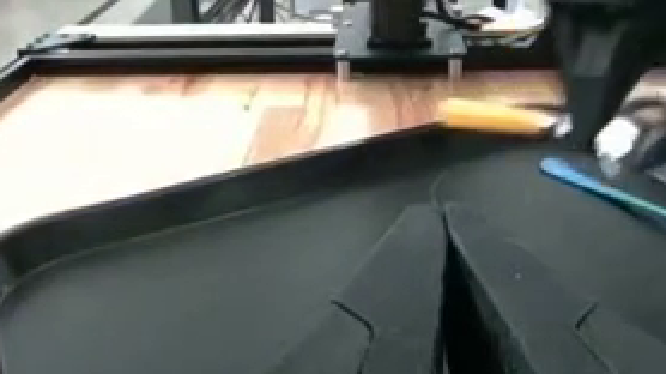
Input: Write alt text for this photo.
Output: A robot gripper's black fingers reach over a dark tray on a wood-patterned surface, with an orange-handled item and a blue item nearby.
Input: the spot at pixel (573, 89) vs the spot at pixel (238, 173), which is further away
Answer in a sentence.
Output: As for the spot at pixel (573, 89) and the spot at pixel (238, 173), the farther away is the spot at pixel (238, 173).
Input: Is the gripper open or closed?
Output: The gripper looks closed, with its fingertips together.
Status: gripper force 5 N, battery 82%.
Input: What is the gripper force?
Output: The gripper force is 5 N.
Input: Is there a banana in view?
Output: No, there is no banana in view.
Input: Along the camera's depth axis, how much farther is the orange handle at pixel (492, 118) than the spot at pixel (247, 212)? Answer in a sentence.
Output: The range offset of the orange handle at pixel (492, 118) beyond the spot at pixel (247, 212) is 3.3 in.
